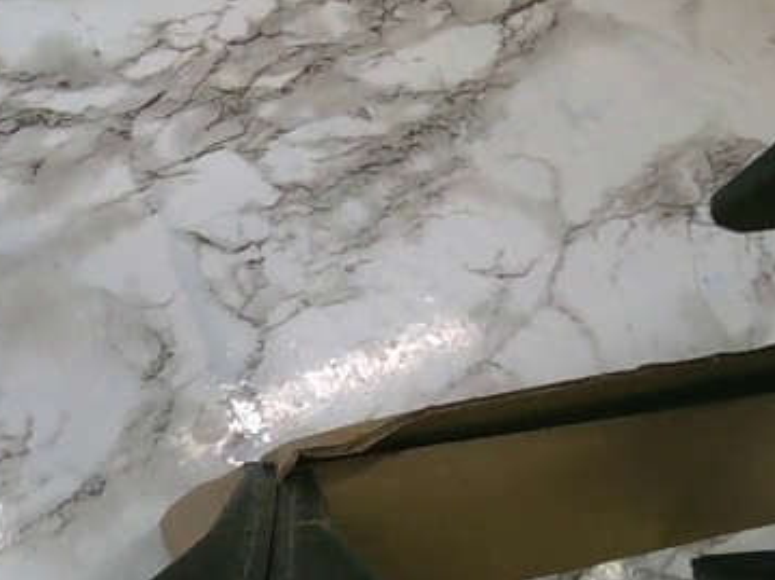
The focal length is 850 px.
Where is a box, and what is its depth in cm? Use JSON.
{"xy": [525, 484], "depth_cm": 16.8}
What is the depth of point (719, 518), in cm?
18.3
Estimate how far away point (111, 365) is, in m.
0.291
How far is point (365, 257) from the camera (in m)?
0.330
